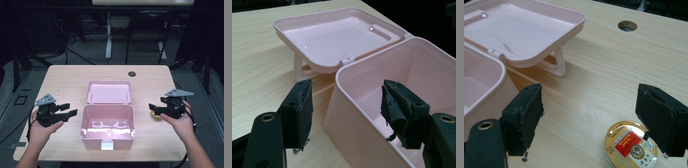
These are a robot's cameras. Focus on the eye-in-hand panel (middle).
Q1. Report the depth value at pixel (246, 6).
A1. 1490 millimetres

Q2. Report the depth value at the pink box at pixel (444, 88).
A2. 289 millimetres

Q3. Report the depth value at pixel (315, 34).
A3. 287 millimetres

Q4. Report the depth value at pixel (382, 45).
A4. 254 millimetres

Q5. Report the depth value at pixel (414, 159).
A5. 267 millimetres

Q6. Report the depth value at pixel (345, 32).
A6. 317 millimetres

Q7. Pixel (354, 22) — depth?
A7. 357 millimetres

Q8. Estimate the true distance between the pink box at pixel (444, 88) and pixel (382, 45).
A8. 145 millimetres

